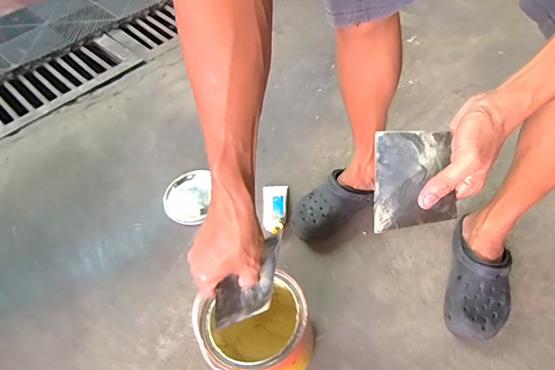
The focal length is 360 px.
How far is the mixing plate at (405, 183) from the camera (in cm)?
39.5
